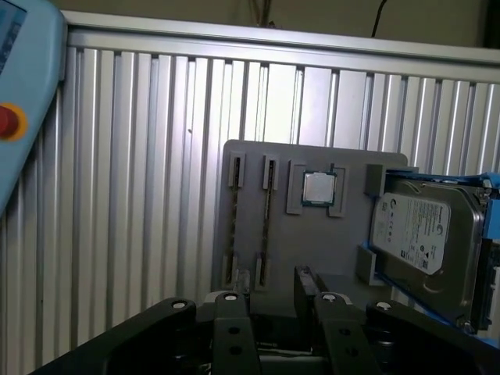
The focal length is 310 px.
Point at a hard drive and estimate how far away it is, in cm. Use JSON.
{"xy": [434, 254], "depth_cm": 23.9}
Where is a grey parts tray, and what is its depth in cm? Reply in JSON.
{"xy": [318, 234], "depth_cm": 34.7}
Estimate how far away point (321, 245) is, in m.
0.35
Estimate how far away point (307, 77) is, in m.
0.34
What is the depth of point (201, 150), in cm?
34.2
